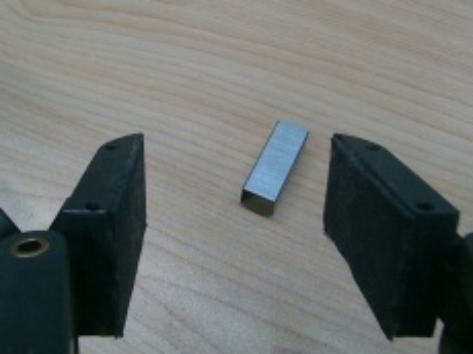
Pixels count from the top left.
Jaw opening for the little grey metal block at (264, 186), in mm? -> Close to 12 mm.
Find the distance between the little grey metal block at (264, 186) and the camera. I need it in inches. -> About 6.2 in from the camera.
